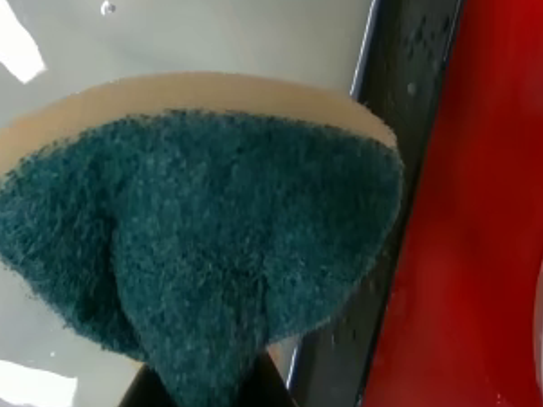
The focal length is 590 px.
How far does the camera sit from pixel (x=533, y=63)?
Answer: about 0.168 m
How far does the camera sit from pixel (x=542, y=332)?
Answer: about 0.186 m
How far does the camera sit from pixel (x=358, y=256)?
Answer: about 0.082 m
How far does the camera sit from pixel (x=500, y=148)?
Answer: about 0.173 m
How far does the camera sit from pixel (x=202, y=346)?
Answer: about 0.076 m
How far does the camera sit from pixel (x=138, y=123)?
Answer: about 0.071 m
